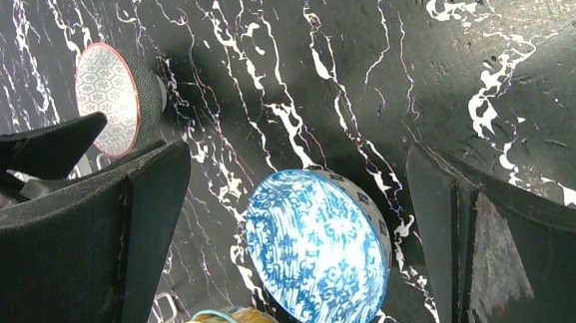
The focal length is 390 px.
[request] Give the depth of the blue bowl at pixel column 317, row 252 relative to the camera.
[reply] It's 0.319 meters away.
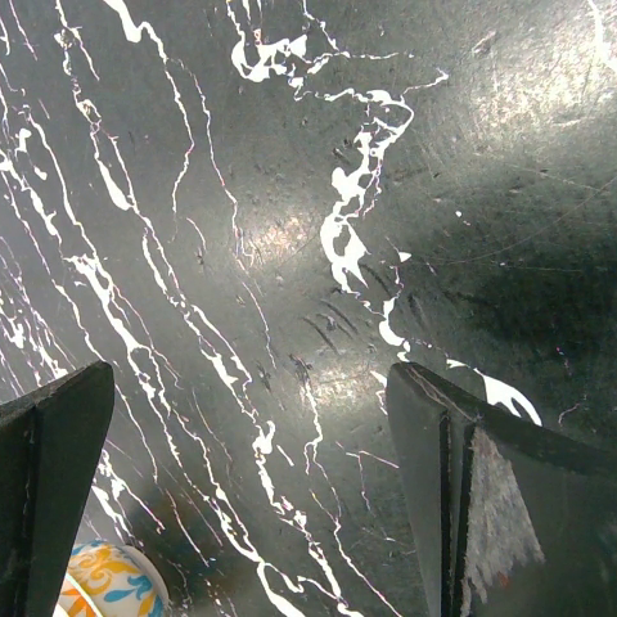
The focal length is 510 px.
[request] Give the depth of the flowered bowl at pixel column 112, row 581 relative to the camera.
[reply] It's 0.312 meters away.
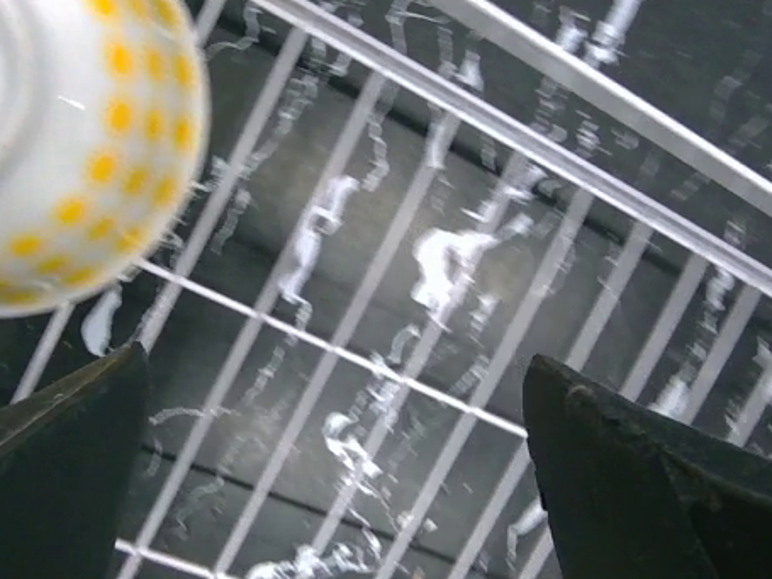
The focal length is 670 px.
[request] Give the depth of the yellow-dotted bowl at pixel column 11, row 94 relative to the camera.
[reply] It's 0.133 meters away.
